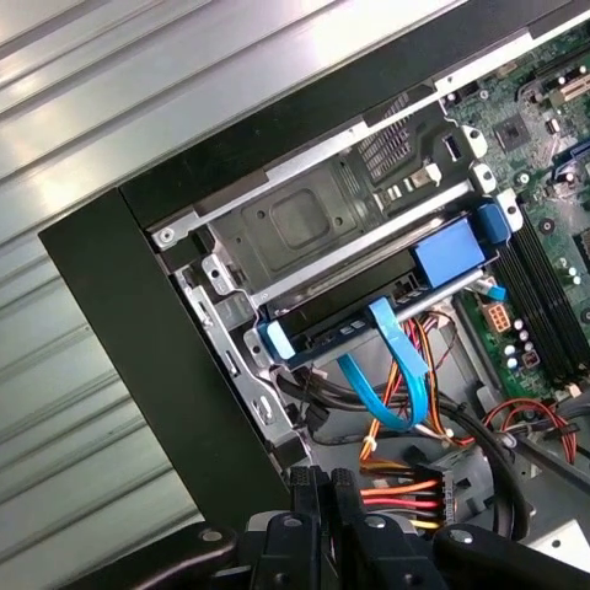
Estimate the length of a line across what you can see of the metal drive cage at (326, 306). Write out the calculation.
Real size ≈ 14.1 cm
Edge pixels: (216, 355), (522, 221)
Apparent size = sqrt((522 - 216)^2 + (355 - 221)^2) = 334 px
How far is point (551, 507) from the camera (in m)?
0.274
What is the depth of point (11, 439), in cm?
35.7
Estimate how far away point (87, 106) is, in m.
0.346
